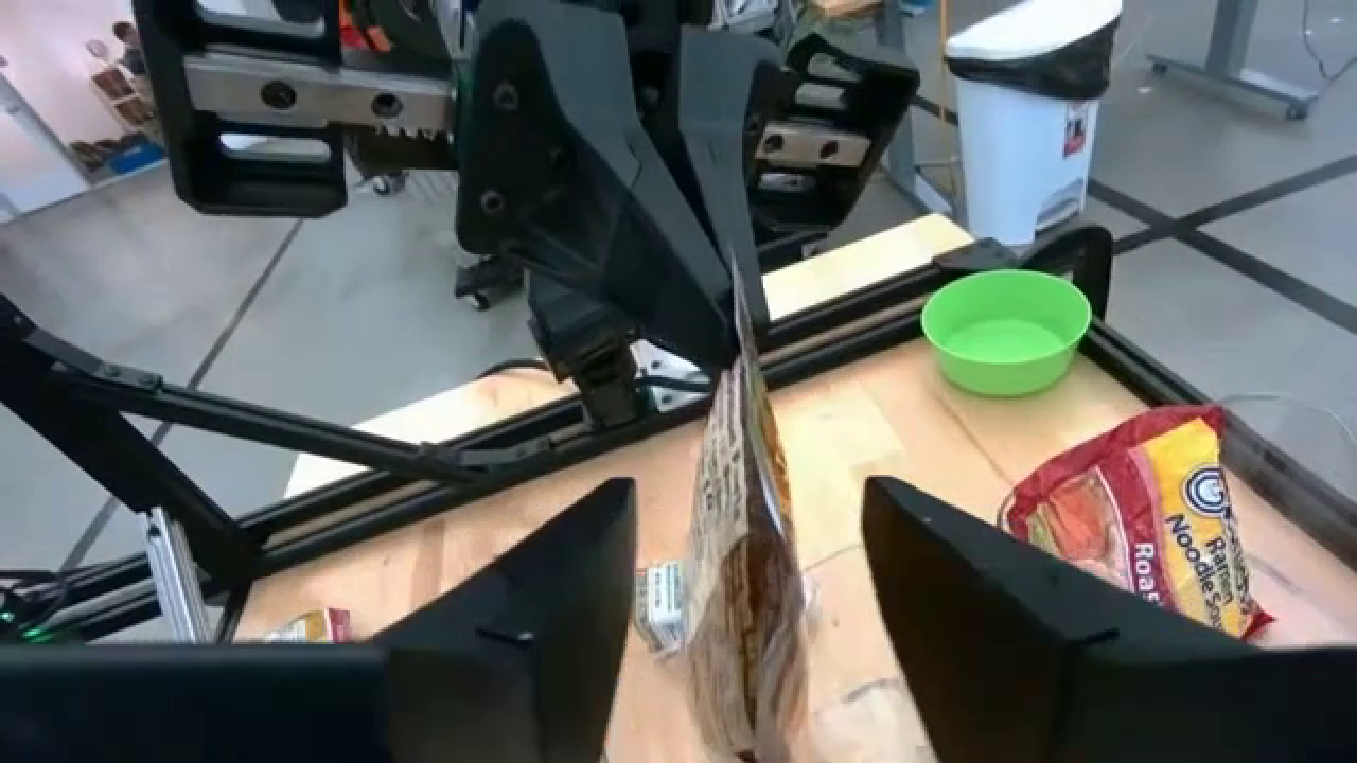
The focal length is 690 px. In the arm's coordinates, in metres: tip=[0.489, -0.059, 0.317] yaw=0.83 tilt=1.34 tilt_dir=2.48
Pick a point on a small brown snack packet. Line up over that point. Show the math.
Small brown snack packet: pixel (741, 539)
Spot straight below the gripper: (749, 504)
Gap right in the image ≈ -0.002 m
Gap up in the image ≈ -0.004 m
Image right, in the arm's axes = (cos(yaw), sin(yaw)) = (cos(0.83), sin(0.83)) = (0.675, 0.738)
Image up, in the arm's axes = (-sin(yaw), cos(yaw)) = (-0.738, 0.675)
Move = gap right × image right + gap up × image up = -0.002 × (0.675, 0.738) + (-0.004) × (-0.738, 0.675) = (0.002, -0.004) m
New position = tip + move = (0.489, -0.059) + (0.002, -0.004) = (0.491, -0.063) m
Length of the move = √(0.002² + (-0.004)²) = 0.004 m
Lined up before moving (within 0.02 m)? 0.004 < 0.02, so yes
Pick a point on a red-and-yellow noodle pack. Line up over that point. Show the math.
Red-and-yellow noodle pack: pixel (1137, 520)
Spot straight below the gripper: (749, 504)
Gap right in the image ≈ 0.146 m
Gap up in the image ≈ 0.143 m (measured parallel to the ground, though from here the point appears below the landing spot)
Image right, in the arm's axes = (cos(yaw), sin(yaw)) = (cos(0.83), sin(0.83)) = (0.675, 0.738)
Image up, in the arm's axes = (-sin(yaw), cos(yaw)) = (-0.738, 0.675)
Move = gap right × image right + gap up × image up = 0.146 × (0.675, 0.738) + 0.143 × (-0.738, 0.675) = (-0.007, 0.204) m
New position = tip + move = (0.489, -0.059) + (-0.007, 0.204) = (0.482, 0.145) m
Length of the move = √((-0.007)² + 0.204²) = 0.204 m
Lined up before moving (within 0.02 m)? 0.204 ≥ 0.02, so no
